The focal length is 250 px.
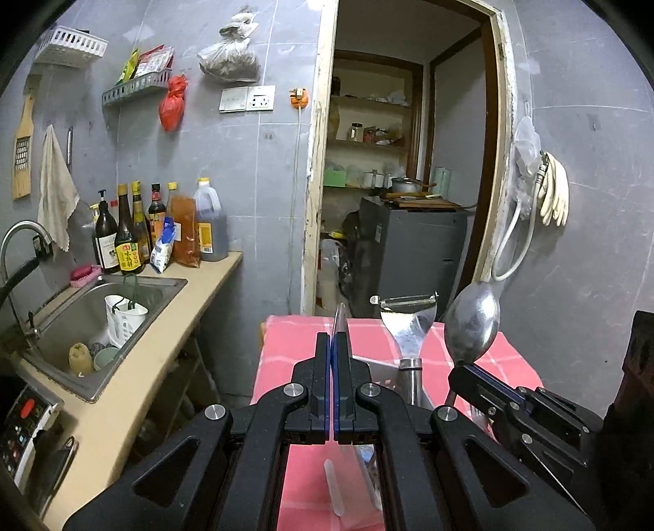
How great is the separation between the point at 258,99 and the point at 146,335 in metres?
0.682

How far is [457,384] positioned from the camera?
129mm

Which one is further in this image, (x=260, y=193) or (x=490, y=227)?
(x=490, y=227)

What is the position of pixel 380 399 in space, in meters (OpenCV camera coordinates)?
(0.016, 0.039, 0.070)

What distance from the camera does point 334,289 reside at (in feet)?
6.028

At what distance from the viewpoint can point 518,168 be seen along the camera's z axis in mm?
667

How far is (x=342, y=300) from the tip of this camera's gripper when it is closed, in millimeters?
1821

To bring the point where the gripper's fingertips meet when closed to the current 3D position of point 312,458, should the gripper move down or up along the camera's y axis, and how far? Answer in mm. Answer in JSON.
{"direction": "down", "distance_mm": 165}

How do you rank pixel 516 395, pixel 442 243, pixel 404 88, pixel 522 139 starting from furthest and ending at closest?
pixel 404 88
pixel 442 243
pixel 522 139
pixel 516 395

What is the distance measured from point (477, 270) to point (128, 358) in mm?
1144

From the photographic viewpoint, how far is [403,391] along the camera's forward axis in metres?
0.171

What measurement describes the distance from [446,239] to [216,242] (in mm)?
1083

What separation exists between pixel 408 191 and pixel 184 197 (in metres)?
1.195

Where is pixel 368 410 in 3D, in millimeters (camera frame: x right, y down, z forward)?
(12, 42, 69)

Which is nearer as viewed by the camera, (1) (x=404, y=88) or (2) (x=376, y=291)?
(2) (x=376, y=291)

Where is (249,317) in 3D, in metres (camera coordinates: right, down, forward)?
(-0.288, 0.156, 0.882)

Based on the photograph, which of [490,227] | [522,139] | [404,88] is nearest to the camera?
[522,139]

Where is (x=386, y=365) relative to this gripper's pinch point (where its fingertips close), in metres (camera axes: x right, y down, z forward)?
(0.046, 0.035, 0.053)

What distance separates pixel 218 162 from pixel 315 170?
0.304 metres

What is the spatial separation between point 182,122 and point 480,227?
1.164m

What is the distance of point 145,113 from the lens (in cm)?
54.6

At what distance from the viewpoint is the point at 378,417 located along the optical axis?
65 millimetres

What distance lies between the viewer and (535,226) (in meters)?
0.690

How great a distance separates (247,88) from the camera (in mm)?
564

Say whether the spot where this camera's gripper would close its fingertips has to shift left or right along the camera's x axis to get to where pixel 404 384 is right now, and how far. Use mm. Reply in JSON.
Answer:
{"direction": "right", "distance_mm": 58}

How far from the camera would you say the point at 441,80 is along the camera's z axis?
126.8cm
